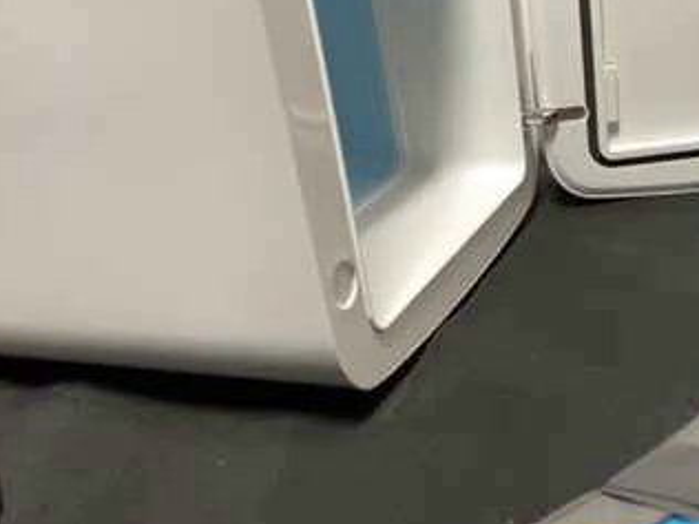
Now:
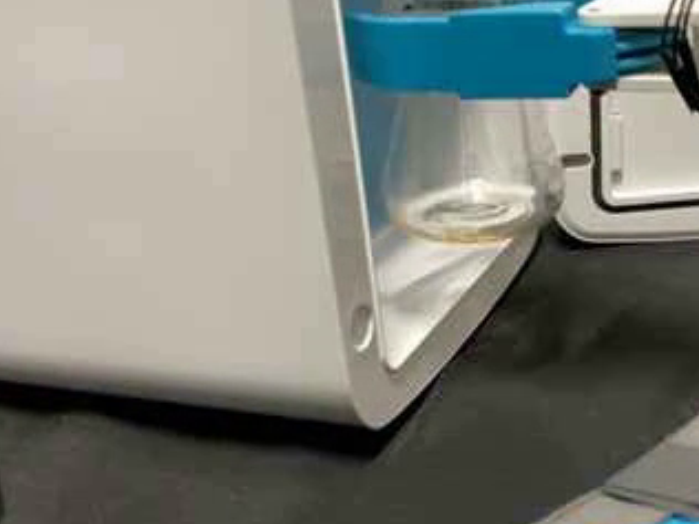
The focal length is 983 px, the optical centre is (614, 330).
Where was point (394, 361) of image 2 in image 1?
[383, 320]
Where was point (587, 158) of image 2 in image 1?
[582, 111]
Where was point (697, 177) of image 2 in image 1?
[697, 127]
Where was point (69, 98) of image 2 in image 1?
[31, 57]
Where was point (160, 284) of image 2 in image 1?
[137, 248]
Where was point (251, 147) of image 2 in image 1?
[217, 100]
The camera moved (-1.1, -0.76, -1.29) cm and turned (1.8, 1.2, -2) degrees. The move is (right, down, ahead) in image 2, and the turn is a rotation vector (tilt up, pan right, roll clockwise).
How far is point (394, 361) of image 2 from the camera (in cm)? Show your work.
Match in image 1: (383, 320)
Lens distortion: small
Corrected for the turn = (383, 320) rotated by (-1.8, -1.2, 2) degrees = (361, 342)
Shift in x = 361 - 394 = -33 px
Pixels from centre = 361 - 614 = -253 px
Depth = (focal length * move right - pixels from centre * move ahead) / shift = (983 * (-1.1) - (-253) * (-1.29)) / (-33) = (-1081.3 - 326.37) / (-33) = -1407.67 / (-33) = 42.7 cm
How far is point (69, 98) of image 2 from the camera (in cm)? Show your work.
Match in image 1: (31, 57)
Lens distortion: too large to triangulate
Depth ≈ 35.8 cm
